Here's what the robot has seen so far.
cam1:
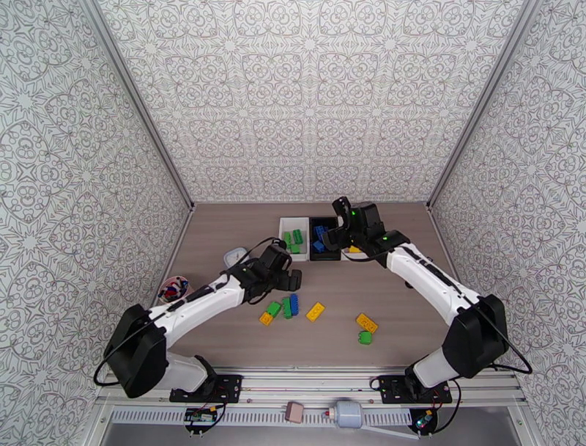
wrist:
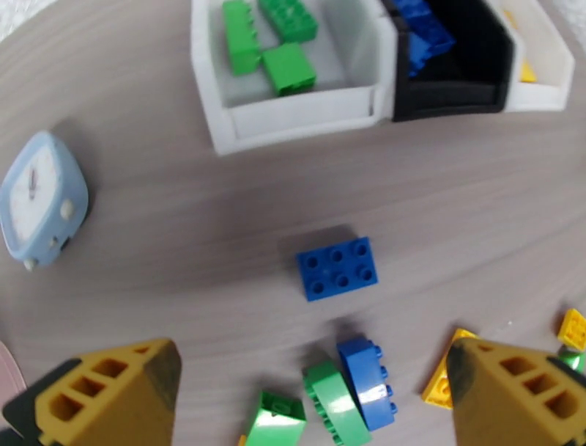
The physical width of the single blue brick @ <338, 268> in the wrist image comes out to 0.031 m.
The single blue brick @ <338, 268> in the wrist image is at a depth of 0.190 m.
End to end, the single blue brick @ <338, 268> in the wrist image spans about 0.048 m.
